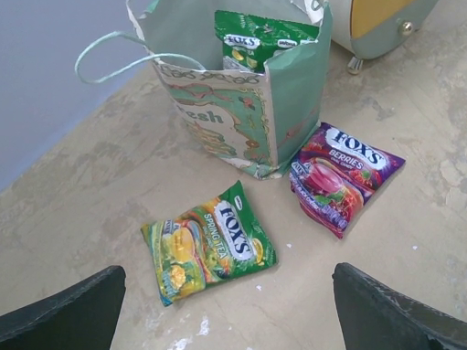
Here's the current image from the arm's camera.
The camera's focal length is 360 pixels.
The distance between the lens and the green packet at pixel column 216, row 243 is 48.0 cm.
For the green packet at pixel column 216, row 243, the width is 15.3 cm.
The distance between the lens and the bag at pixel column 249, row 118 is 42.2 cm.
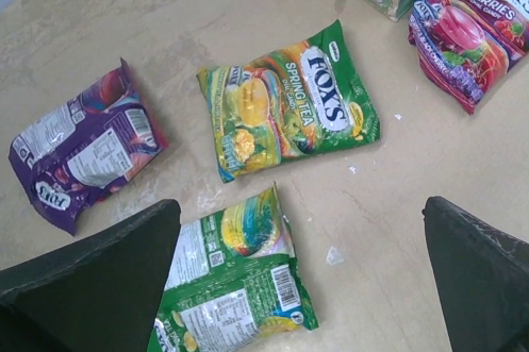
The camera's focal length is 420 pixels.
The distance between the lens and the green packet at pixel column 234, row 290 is 35.4 cm.
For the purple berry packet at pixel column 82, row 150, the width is 15.2 cm.
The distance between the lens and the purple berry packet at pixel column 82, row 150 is 41.9 cm.
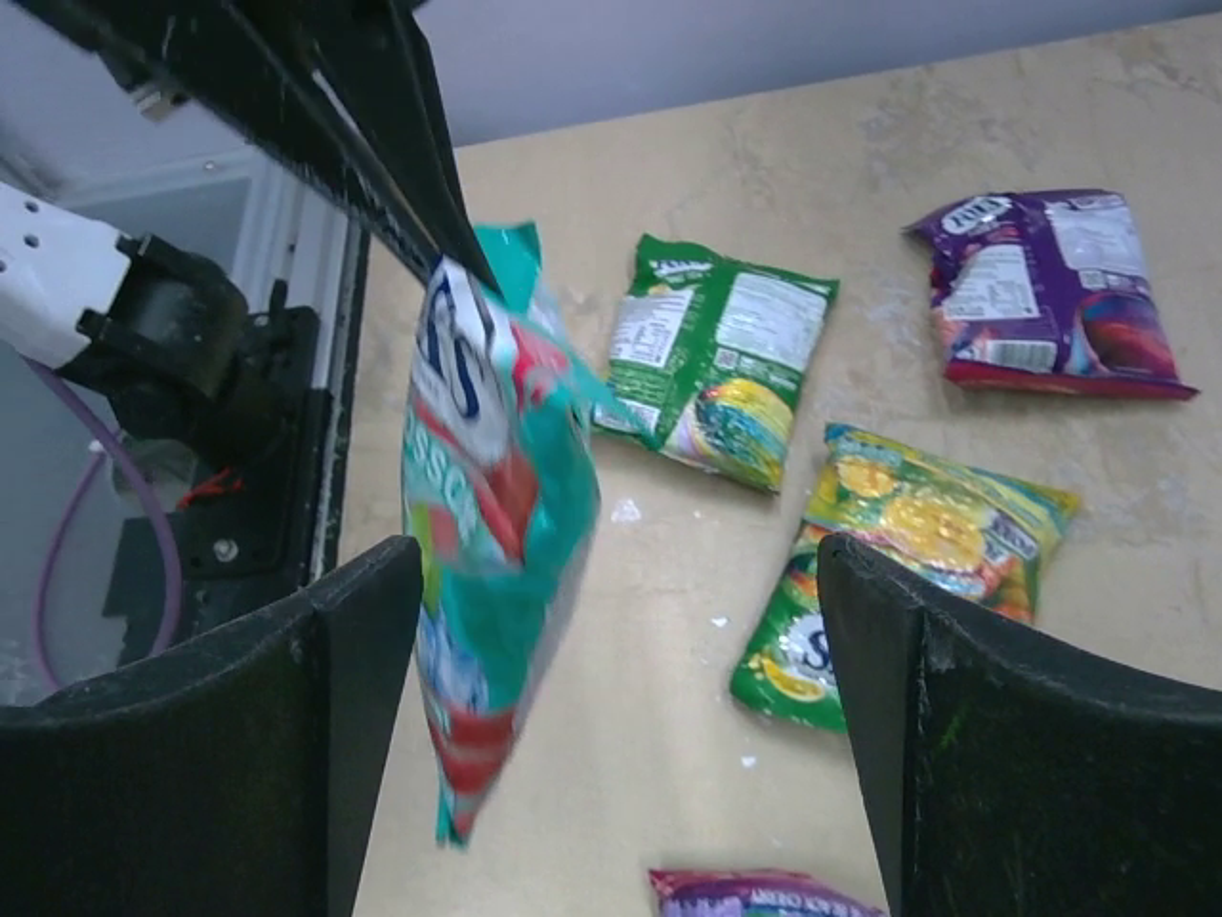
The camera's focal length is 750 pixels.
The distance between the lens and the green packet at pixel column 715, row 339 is 44.7 cm.
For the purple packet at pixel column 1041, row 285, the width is 12.5 cm.
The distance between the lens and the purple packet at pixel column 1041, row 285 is 42.9 cm.
